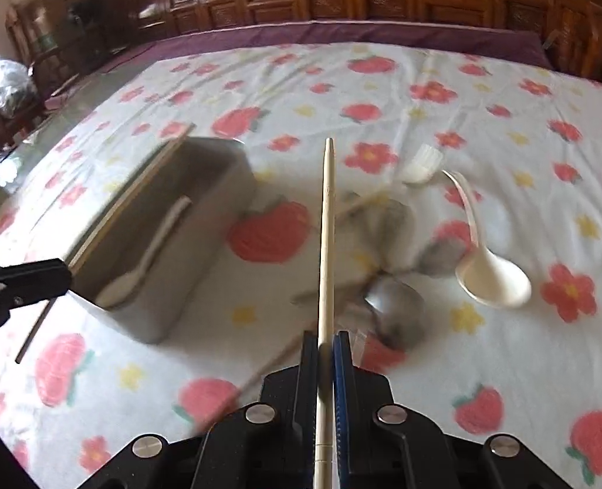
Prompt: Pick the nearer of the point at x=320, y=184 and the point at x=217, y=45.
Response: Should be the point at x=320, y=184.

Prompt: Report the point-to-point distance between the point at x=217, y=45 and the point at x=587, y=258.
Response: About 1280mm, straight-line.

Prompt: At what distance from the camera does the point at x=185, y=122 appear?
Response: Roughly 522mm from the viewpoint.

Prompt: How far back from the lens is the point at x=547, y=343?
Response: The point at x=547, y=343 sits about 213mm away.

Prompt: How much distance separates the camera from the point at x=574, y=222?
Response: Depth: 274mm.

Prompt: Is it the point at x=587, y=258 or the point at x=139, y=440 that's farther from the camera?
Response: I'd go with the point at x=587, y=258.

